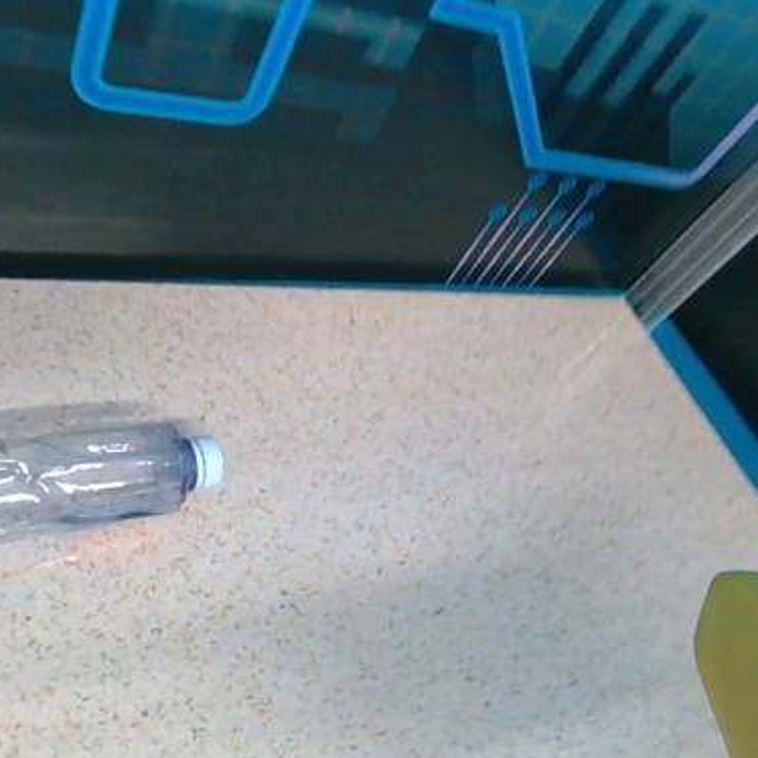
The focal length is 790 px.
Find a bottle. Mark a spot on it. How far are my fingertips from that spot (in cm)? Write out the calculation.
Where the fingertips would meet: at (304, 611), depth ~ 9.3 cm
Bottle: at (61, 483), depth ~ 42.3 cm
Ahead = object depth - fingertip depth = 42.3 - 9.3 = 33.0 cm
Right of the fingertips ~ -12.6 cm
Down from the fingertips ~ 5.3 cm
Distance = sqrt(ahead**2 + right**2 + down**2) = sqrt(33.0**2 + (-12.6)**2 + 5.3**2) = 35.7 cm
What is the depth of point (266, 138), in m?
0.556
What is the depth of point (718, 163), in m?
0.744
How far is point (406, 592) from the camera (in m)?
0.516
